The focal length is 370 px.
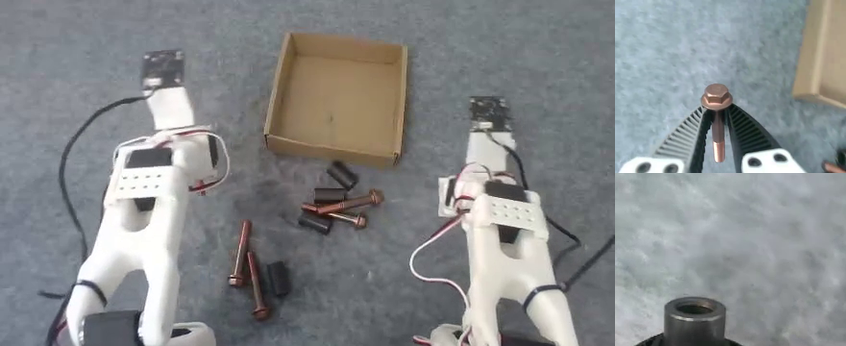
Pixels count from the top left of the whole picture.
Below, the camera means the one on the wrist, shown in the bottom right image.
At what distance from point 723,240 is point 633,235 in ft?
0.12

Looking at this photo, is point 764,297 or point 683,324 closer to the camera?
point 683,324

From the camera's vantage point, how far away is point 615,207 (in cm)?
14.8

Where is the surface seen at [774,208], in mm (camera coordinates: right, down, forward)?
(18, -20, 151)

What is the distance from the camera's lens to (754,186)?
15.1 centimetres

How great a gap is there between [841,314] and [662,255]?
0.08 m

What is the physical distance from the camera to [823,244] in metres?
0.15

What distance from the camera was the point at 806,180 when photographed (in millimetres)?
153

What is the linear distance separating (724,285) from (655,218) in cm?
3.8

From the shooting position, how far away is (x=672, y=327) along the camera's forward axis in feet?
0.37

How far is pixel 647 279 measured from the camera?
0.483 ft

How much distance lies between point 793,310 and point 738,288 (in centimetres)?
2.4

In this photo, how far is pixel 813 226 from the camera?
0.15 m

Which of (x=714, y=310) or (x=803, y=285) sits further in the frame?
(x=803, y=285)

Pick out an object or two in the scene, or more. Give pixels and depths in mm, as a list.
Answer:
- dark sleeve [694, 324]: 110 mm

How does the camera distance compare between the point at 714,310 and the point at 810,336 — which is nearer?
the point at 714,310

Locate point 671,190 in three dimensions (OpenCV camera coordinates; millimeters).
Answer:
(-23, -27, 149)

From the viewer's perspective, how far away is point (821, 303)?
0.15 m
